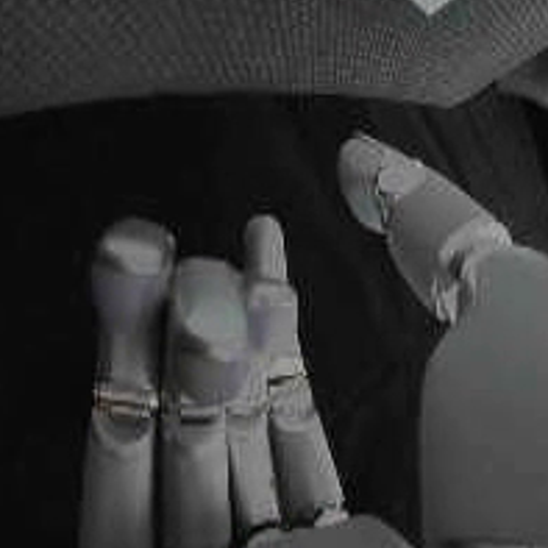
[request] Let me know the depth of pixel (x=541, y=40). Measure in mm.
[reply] 497 millimetres
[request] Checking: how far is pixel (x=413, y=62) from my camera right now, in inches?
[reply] 17.3 inches
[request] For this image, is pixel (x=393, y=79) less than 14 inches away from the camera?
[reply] no
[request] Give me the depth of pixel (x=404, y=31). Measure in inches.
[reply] 14.1 inches
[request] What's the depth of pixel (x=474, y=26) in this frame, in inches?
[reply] 15.4 inches
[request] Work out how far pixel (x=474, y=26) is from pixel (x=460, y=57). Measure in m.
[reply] 0.084 metres
